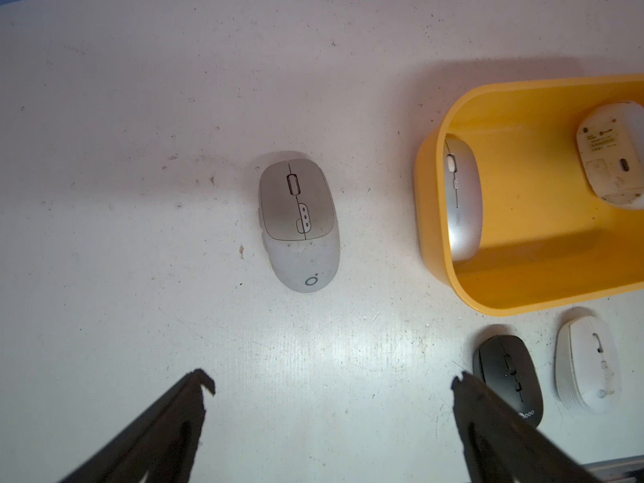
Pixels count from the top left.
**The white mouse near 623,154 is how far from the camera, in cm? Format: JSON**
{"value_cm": 23.7}

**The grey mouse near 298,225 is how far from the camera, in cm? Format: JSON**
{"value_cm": 21.3}

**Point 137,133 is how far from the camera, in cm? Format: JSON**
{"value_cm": 22.7}

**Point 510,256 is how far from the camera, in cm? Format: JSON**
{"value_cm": 27.6}

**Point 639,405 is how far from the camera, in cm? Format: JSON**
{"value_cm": 31.0}

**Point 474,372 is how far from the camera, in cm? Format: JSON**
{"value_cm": 27.9}

